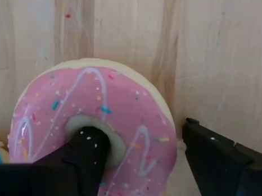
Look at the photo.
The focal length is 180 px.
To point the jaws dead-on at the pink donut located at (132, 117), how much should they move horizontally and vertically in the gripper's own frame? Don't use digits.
left by one centimetre; up by two centimetres
